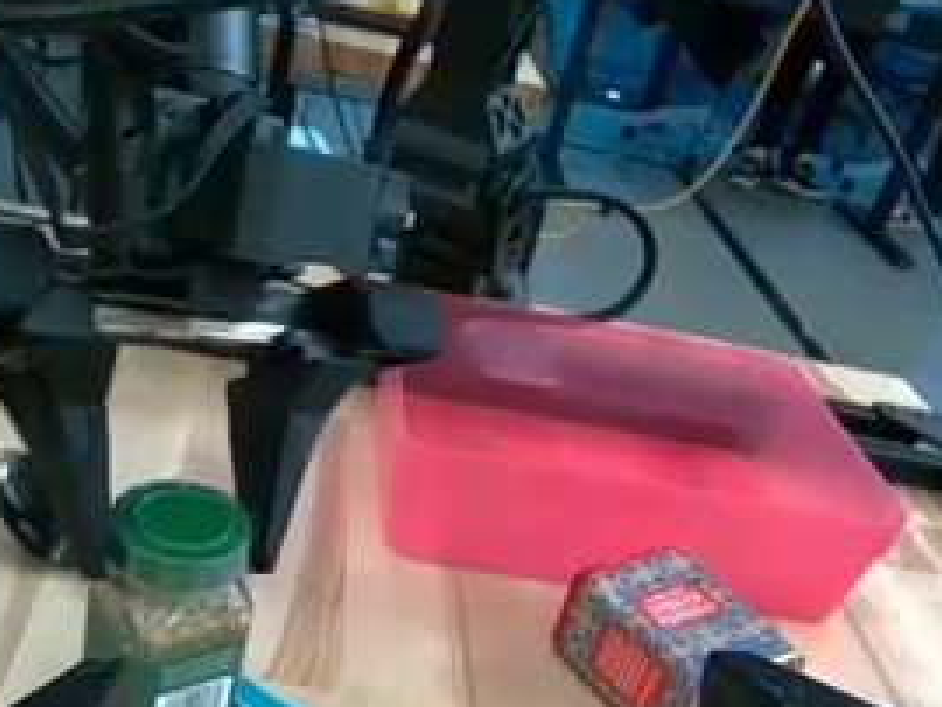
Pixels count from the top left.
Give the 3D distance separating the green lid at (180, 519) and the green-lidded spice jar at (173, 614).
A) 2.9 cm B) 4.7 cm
A
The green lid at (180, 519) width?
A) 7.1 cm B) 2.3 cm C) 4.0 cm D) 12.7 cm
C
